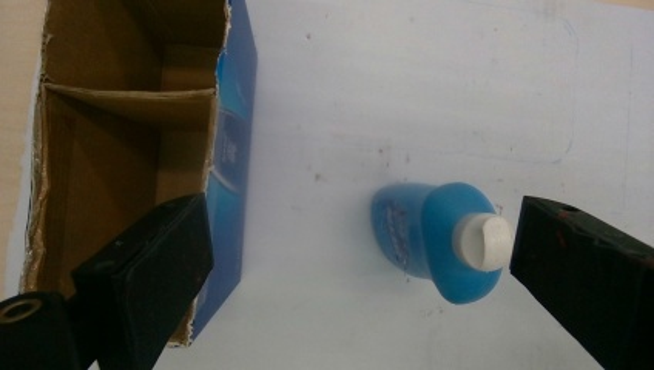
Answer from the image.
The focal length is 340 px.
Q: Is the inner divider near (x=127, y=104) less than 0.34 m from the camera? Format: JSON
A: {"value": true}
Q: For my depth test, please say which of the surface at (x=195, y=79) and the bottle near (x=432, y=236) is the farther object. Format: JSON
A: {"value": "surface at (x=195, y=79)"}
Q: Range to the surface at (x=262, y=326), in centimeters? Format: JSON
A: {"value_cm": 34.9}
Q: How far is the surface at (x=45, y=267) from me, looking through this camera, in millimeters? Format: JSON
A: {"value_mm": 187}
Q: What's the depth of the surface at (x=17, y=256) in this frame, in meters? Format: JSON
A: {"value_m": 0.349}
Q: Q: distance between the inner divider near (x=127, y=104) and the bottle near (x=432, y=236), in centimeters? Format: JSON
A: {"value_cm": 22.0}
